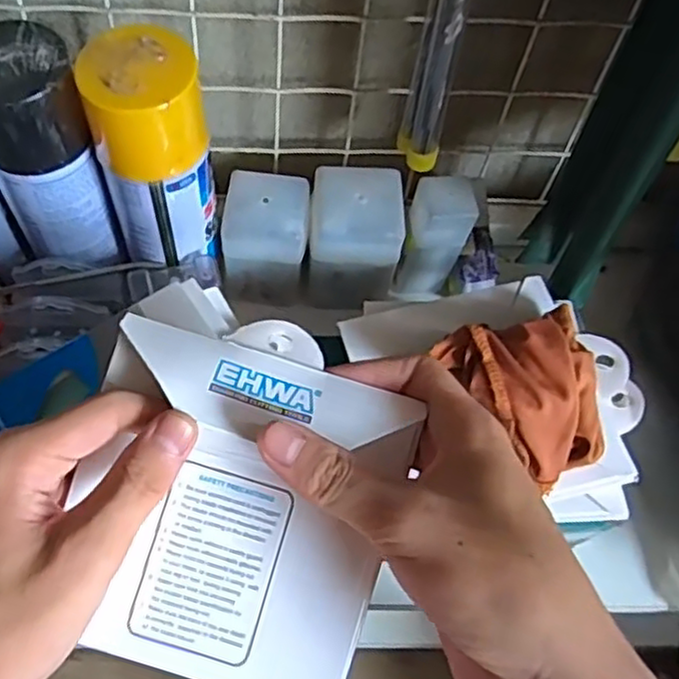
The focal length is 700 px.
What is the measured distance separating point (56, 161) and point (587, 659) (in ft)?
1.143

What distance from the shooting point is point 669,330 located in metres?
0.504

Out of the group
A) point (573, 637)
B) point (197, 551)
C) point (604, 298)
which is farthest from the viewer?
point (604, 298)

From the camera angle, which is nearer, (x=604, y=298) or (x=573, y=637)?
(x=573, y=637)

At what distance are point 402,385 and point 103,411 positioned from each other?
120 millimetres

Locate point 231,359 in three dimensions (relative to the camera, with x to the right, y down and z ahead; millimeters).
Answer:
(-44, 8, 280)

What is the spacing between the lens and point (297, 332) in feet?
0.993

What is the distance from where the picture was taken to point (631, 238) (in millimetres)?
548

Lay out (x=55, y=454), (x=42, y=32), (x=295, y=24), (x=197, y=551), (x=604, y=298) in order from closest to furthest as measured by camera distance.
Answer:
(x=55, y=454), (x=197, y=551), (x=42, y=32), (x=295, y=24), (x=604, y=298)

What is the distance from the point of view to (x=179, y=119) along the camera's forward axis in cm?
37.0

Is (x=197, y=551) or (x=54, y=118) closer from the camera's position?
(x=197, y=551)

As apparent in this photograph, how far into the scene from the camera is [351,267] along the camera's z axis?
482 mm

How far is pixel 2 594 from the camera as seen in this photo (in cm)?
22.4

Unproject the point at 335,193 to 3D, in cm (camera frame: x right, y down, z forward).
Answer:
(-0.3, -9.7, 46.7)

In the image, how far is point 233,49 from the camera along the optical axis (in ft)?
1.515

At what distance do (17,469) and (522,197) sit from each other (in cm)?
45.2

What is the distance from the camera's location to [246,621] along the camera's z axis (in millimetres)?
278

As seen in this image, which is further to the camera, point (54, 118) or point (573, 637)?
point (54, 118)

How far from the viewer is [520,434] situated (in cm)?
35.8

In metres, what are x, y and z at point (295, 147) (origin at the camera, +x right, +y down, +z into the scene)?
(-0.033, -0.139, 0.506)

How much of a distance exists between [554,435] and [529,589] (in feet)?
0.507

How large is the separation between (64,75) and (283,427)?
0.751ft

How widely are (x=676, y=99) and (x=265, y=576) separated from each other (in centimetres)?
28.1
